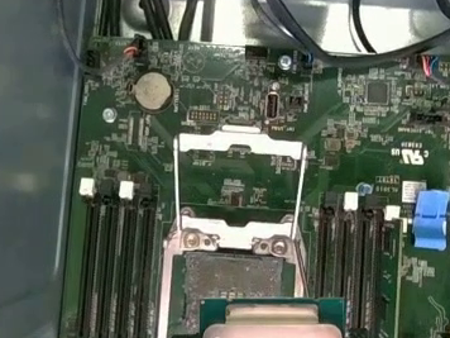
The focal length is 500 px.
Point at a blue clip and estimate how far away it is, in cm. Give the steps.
Position in the image: (431, 205)
Edge pixels: (429, 248), (432, 190)
Size in pixels = sqrt((432 - 429)**2 + (248 - 190)**2) = 58 px
True size ~ 3.0 cm
Distance from the camera = focal length * true size / size in pixels = 500 * 3.0 / 58 = 25.9 cm
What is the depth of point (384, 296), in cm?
26.2
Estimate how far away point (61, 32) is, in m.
0.24
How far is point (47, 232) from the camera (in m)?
0.25
